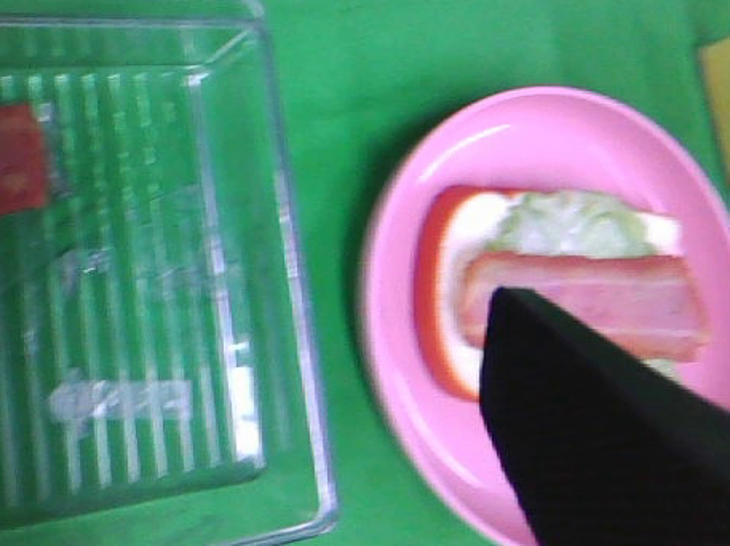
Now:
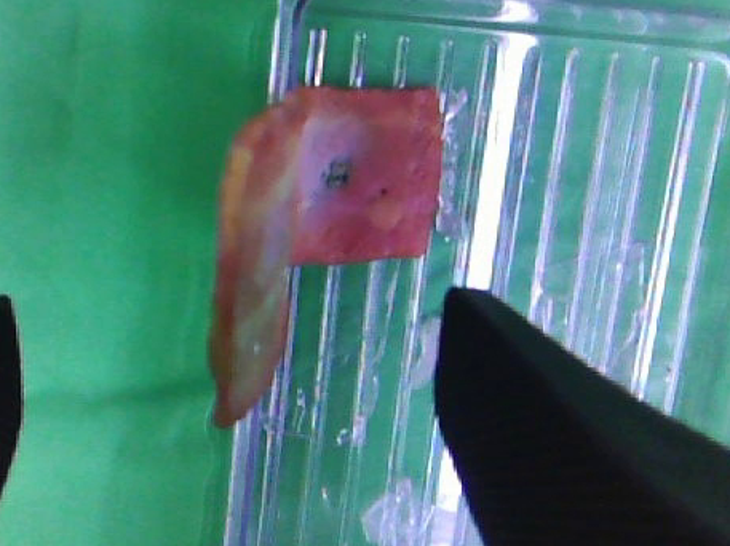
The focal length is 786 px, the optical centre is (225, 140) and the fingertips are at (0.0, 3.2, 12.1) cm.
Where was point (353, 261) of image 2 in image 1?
out of view
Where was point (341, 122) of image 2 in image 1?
out of view
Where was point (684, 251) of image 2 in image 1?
[220, 185]
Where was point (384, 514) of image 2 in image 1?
[62, 398]
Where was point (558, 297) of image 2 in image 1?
[147, 225]
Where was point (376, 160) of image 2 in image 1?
out of view
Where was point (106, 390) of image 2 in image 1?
out of view
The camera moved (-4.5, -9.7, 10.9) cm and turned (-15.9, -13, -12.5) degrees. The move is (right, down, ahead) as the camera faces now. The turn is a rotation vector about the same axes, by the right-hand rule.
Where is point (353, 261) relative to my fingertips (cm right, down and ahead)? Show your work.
Same point in image 1: out of view, so can't triangulate
Depth by eye ≈ 19.7 cm
Right of the camera = (x − centre x) × depth ÷ focal length = (353 − 225) × 19.7 ÷ 786 = 3.2 cm
Down from the camera = (y − centre y) × depth ÷ focal length = (261 − 140) × 19.7 ÷ 786 = 3.0 cm
Offset = (right, down, depth) − fingertips = (3.2, 3.0, 19.7) − (0.0, 3.2, 12.1) = (3.2, -0.2, 7.6) cm
Would closing now pinch that exact spot? no
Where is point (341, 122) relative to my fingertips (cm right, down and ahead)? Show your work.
Same point in image 1: out of view, so can't triangulate
Depth by eye ≈ 19.2 cm
Right of the camera = (x − centre x) × depth ÷ focal length = (341 − 225) × 19.2 ÷ 786 = 2.8 cm
Down from the camera = (y − centre y) × depth ÷ focal length = (122 − 140) × 19.2 ÷ 786 = -0.4 cm
Offset = (right, down, depth) − fingertips = (2.8, -0.4, 19.2) − (0.0, 3.2, 12.1) = (2.8, -3.6, 7.1) cm
Would closing now pinch that exact spot? no
